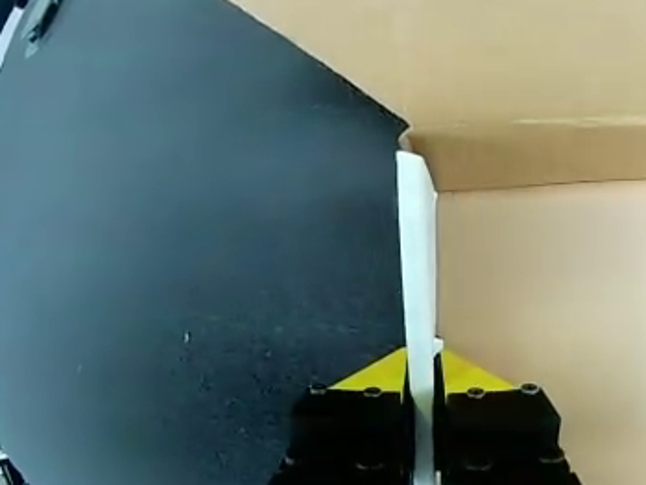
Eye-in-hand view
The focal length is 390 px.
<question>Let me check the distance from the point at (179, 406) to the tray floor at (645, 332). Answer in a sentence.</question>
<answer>Taking depth into account, the point at (179, 406) and the tray floor at (645, 332) are 177 mm apart.</answer>
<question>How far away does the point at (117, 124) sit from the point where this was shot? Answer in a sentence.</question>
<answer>The point at (117, 124) appears at a camera distance of 187 mm.</answer>
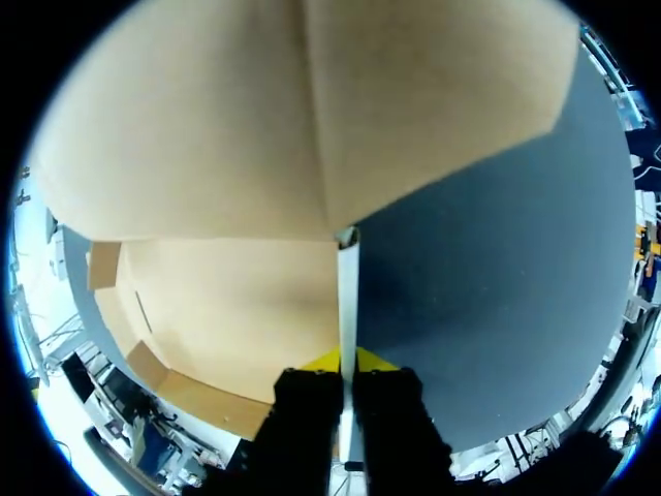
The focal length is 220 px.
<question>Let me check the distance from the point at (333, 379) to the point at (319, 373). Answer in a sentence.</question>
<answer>Taking depth into account, the point at (333, 379) and the point at (319, 373) are 6 mm apart.</answer>
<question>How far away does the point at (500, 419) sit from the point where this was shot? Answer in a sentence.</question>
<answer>The point at (500, 419) appears at a camera distance of 145 mm.</answer>
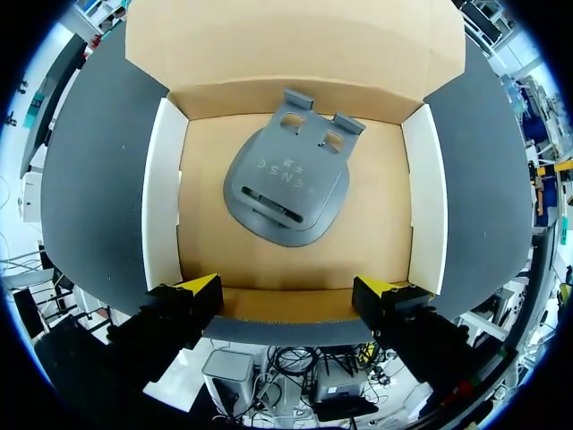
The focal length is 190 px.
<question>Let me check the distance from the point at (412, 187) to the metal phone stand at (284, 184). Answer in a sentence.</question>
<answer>Taking depth into account, the point at (412, 187) and the metal phone stand at (284, 184) are 102 mm apart.</answer>
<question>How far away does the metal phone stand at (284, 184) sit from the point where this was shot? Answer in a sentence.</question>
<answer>The metal phone stand at (284, 184) appears at a camera distance of 110 mm.</answer>
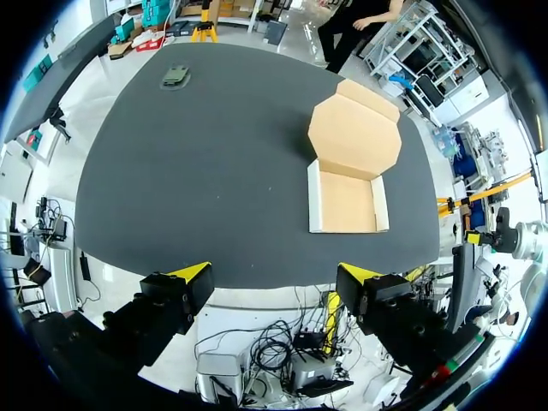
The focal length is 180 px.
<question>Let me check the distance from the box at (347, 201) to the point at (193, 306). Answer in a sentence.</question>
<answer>Taking depth into account, the box at (347, 201) and the point at (193, 306) are 381 mm apart.</answer>
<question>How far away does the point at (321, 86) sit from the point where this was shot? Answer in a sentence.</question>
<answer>The point at (321, 86) appears at a camera distance of 480 mm.</answer>
